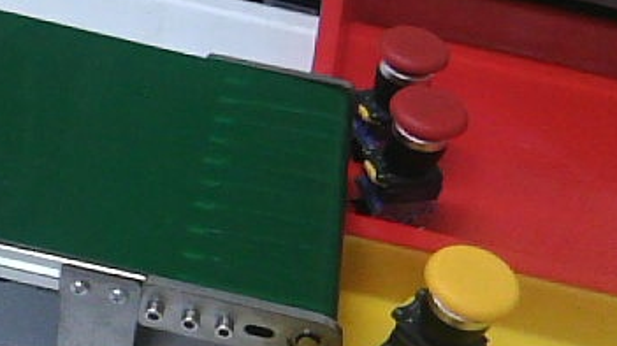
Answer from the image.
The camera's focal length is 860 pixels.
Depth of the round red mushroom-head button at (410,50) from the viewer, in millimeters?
It's roughly 450 millimeters from the lens.

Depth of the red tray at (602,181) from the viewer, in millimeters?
It's roughly 516 millimeters from the lens.

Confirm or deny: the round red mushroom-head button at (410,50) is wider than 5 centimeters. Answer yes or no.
no

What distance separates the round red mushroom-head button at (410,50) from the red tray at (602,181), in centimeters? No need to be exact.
About 16 centimeters, straight-line.

